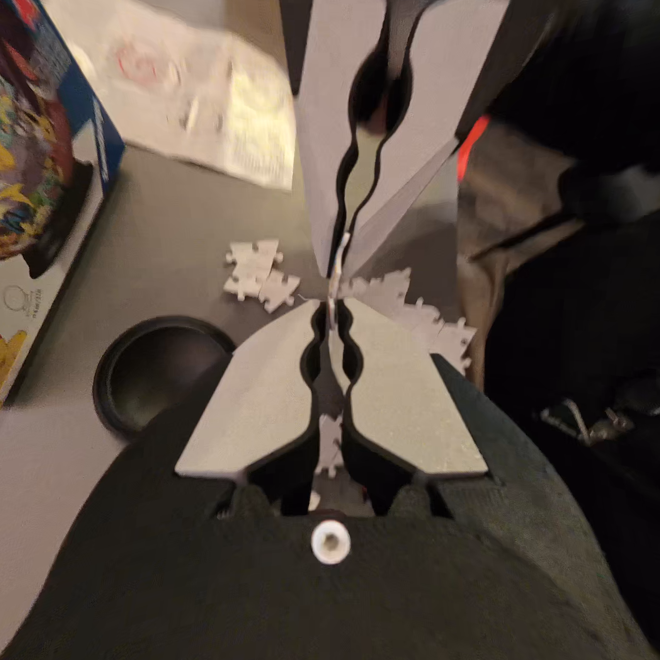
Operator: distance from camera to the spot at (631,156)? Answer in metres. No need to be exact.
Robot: 0.30 metres
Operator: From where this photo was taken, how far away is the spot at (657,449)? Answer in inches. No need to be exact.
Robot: 8 inches
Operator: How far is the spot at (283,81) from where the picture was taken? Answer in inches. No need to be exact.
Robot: 13 inches
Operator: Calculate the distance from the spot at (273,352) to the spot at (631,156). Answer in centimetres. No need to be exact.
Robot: 41 centimetres
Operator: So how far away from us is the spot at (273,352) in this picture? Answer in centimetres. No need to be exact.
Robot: 10 centimetres
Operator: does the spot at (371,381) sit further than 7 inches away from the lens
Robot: No
